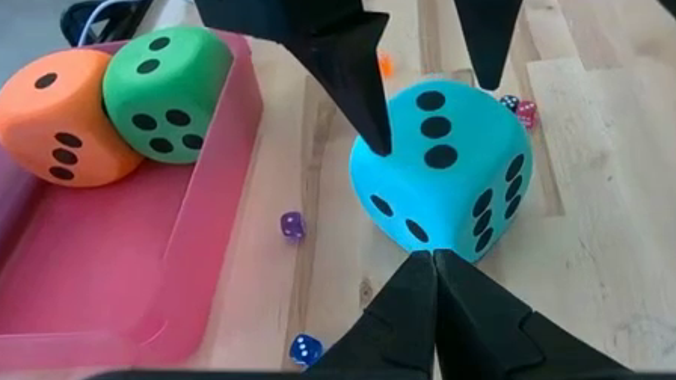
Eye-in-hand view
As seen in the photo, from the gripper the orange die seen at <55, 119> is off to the left.
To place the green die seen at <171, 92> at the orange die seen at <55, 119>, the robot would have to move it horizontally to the left in the image.
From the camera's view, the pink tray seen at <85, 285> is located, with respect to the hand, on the left.
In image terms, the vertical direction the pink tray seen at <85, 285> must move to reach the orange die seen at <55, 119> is up.
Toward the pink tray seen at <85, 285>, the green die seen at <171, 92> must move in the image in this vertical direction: down.
